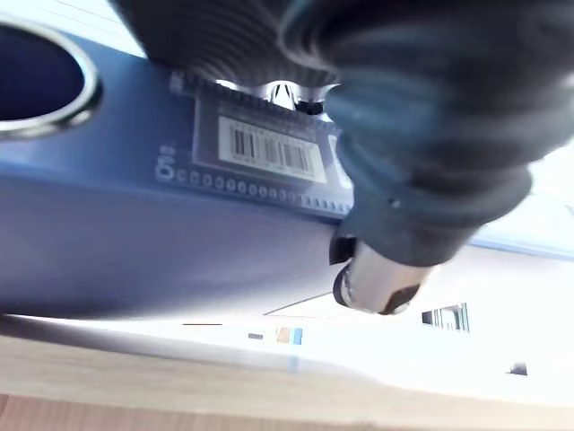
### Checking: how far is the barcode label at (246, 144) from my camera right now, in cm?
Its depth is about 8 cm.

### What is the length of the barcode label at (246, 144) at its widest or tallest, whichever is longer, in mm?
Around 33 mm long.

